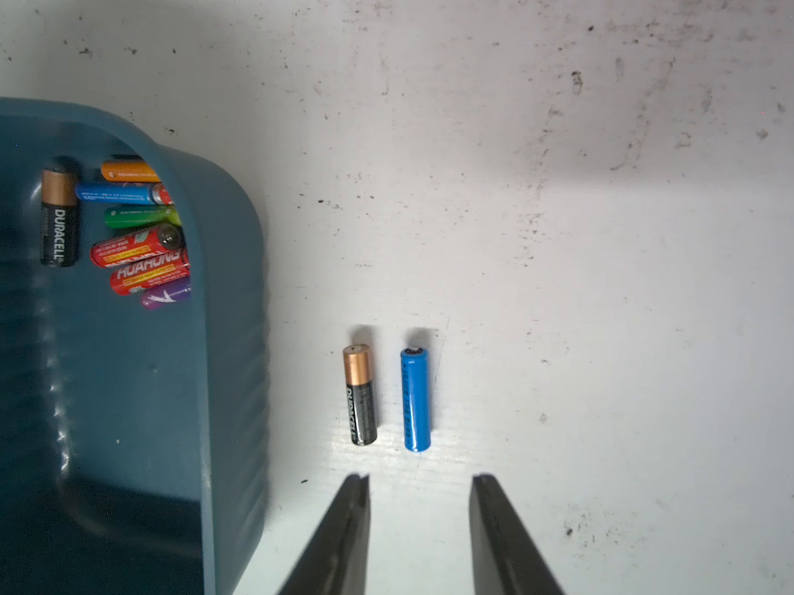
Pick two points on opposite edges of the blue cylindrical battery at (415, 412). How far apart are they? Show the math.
Physical span: about 5.0 cm
Opposite edges: (413, 347), (417, 451)
Span in pixels = sqrt((417 - 413)^2 + (451 - 347)^2) = 104 px
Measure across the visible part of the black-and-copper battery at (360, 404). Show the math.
Physical span: about 4.9 cm
Opposite edges: (355, 344), (364, 445)
Span in pixels = sqrt((364 - 355)^2 + (445 - 344)^2) = 101 px
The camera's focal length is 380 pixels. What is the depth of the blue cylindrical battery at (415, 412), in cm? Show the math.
Distance = focal length * physical span / span in pixels = 380 * 5.0 / 104 = 18.3 cm
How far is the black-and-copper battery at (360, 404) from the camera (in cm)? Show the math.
Distance = focal length * physical span / span in pixels = 380 * 4.9 / 101 = 18.4 cm
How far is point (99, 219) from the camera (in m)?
0.205
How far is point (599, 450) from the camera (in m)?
0.191
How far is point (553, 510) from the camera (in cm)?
20.0
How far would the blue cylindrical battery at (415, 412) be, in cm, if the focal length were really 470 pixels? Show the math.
Distance = focal length * physical span / span in pixels = 470 * 5.0 / 104 = 22.6 cm
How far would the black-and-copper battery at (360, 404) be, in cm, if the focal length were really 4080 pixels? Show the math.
Distance = focal length * physical span / span in pixels = 4080 * 4.9 / 101 = 197.9 cm
